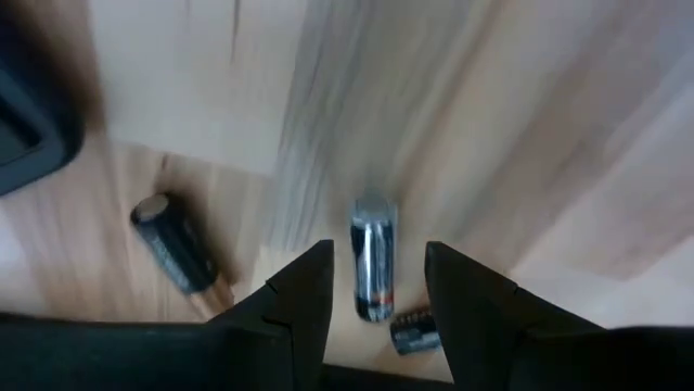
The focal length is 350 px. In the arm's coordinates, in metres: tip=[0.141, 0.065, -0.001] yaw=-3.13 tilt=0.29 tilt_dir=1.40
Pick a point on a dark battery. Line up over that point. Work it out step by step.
Dark battery: pixel (415, 338)
Spot straight below the gripper: (382, 260)
Gap right in the picture ≈ 0.015 m
Gap up in the picture ≈ -0.045 m
Picture right, in the arm's axes = (cos(yaw), sin(yaw)) = (cos(-3.13), sin(-3.13)) = (-1.000, -0.012)
Picture up, in the arm's axes = (-sin(yaw), cos(yaw)) = (0.012, -1.000)
Move = gap right × picture right + gap up × picture up = 0.015 × (-1.000, -0.012) + (-0.045) × (0.012, -1.000) = (-0.016, 0.045) m
New position = tip + move = (0.141, 0.065) + (-0.016, 0.045) = (0.125, 0.110) m
Distance to move = √((-0.016)² + 0.045²) = 0.048 m
Lined up before moving (within 0.02 m)? 0.048 ≥ 0.02, so no
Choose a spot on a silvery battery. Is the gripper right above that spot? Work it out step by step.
Silvery battery: pixel (374, 212)
Spot straight below the gripper: (382, 260)
Gap right in the picture ≈ -0.003 m
Gap up in the picture ≈ 0.017 m
Picture right, in the arm's axes = (cos(yaw), sin(yaw)) = (cos(-3.13), sin(-3.13)) = (-1.000, -0.012)
Picture up, in the arm's axes = (-sin(yaw), cos(yaw)) = (0.012, -1.000)
Move = gap right × picture right + gap up × picture up = -0.003 × (-1.000, -0.012) + 0.017 × (0.012, -1.000) = (0.003, -0.017) m
New position = tip + move = (0.141, 0.065) + (0.003, -0.017) = (0.144, 0.048) m
Distance to move = √(0.003² + (-0.017)²) = 0.017 m
Lined up (within 0.02 m)? 0.017 < 0.02, so yes
